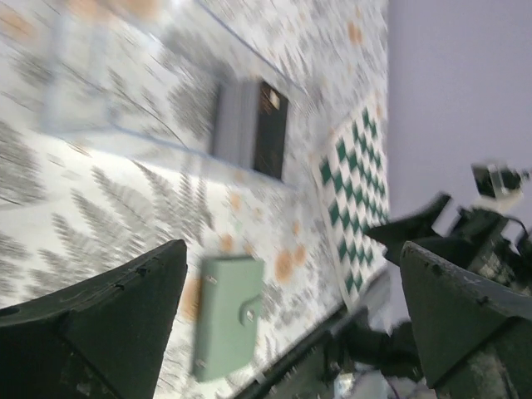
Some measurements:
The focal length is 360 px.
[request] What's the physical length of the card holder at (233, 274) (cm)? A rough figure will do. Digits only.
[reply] 11
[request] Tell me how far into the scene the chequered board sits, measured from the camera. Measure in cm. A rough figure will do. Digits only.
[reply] 63
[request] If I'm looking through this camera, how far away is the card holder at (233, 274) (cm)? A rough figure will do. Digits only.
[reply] 33
